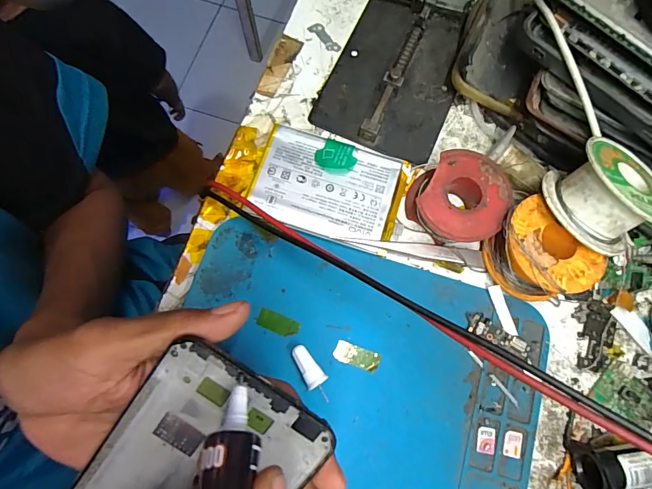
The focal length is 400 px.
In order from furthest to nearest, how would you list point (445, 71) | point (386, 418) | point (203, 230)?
1. point (445, 71)
2. point (203, 230)
3. point (386, 418)

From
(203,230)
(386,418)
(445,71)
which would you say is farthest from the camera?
(445,71)

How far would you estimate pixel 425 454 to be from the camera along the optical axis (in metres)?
0.204

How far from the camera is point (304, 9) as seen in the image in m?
0.272

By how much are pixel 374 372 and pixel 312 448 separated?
0.070 metres

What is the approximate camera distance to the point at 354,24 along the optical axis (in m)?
0.271

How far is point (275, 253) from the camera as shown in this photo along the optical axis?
0.226 m

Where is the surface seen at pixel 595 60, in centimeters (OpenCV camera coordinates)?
(14.3, -9.8, 21.0)

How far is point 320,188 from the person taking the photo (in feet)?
0.765

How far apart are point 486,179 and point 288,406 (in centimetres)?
15.6

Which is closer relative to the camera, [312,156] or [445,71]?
[312,156]

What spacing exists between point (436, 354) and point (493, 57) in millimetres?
184

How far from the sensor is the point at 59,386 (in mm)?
145

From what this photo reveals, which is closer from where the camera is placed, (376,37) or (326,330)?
(326,330)

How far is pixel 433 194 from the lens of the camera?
0.213 metres

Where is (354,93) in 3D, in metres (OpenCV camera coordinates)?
(0.019, -0.098, 0.256)

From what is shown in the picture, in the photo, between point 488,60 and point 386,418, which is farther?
point 488,60

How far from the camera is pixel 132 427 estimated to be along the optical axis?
0.150 meters

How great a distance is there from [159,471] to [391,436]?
0.112m

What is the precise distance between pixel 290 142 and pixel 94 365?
0.157m

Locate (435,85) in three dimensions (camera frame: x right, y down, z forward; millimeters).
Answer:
(72, -104, 259)

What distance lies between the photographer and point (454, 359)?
0.216m

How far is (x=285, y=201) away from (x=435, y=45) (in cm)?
15.2
